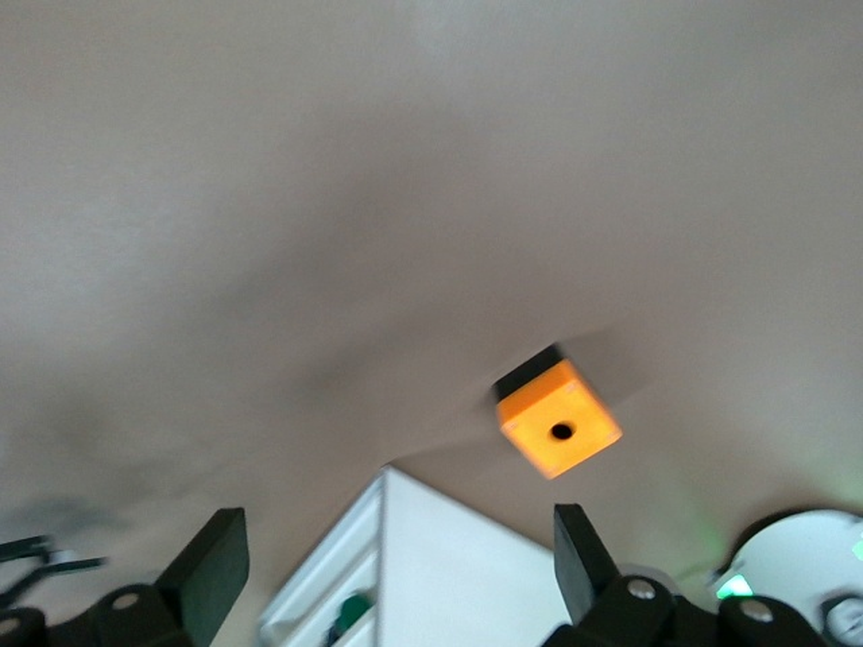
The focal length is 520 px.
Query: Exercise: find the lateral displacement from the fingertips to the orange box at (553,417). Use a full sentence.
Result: To line the gripper up with the orange box at (553,417), it needs to move 11.2 cm right.
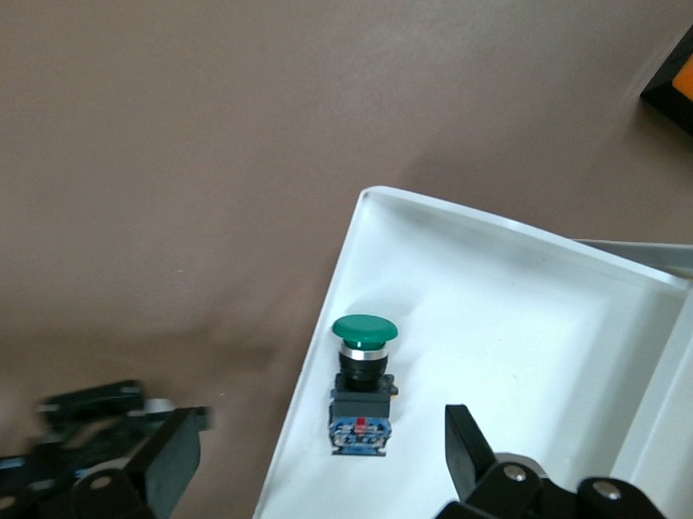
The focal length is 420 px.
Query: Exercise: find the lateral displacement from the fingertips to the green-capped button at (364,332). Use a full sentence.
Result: To line the gripper up with the green-capped button at (364,332), it needs to move 2.0 cm right.
